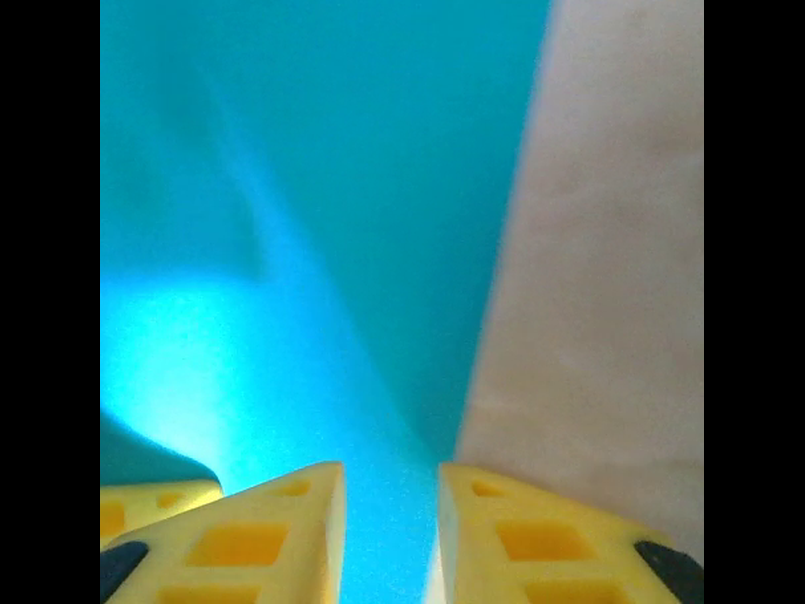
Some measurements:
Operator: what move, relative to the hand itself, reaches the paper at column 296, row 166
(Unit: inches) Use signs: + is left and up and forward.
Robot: [+0.7, +2.0, +1.3]
